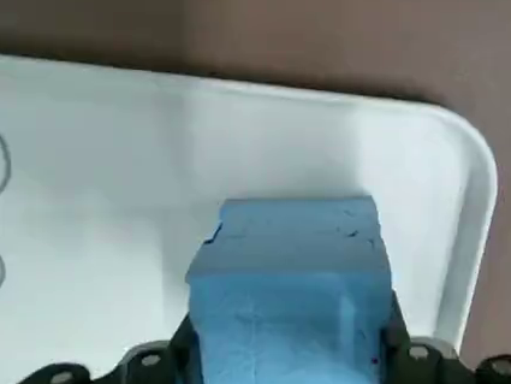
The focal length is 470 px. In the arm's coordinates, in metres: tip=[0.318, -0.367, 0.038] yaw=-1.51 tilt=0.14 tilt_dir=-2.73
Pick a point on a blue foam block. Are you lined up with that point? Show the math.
Blue foam block: pixel (292, 273)
Where the gripper would land: (300, 312)
Gap right in the picture ~ -0.001 m
Gap up in the picture ~ 0.026 m
Picture right, in the arm's axes = (cos(yaw), sin(yaw)) = (cos(-1.51), sin(-1.51)) = (0.061, -0.998)
Picture up, in the arm's axes = (-sin(yaw), cos(yaw)) = (0.998, 0.061)
Move = gap right * picture right + gap up * picture up = -0.001 * (0.061, -0.998) + 0.026 * (0.998, 0.061) = (0.026, 0.003) m
New position = tip + move = (0.318, -0.367) + (0.026, 0.003) = (0.344, -0.364) m
Length of the move = sqrt(0.026**2 + 0.003**2) = 0.026 m
Lined up (within 0.02 m)? 0.026 >= 0.02, so no
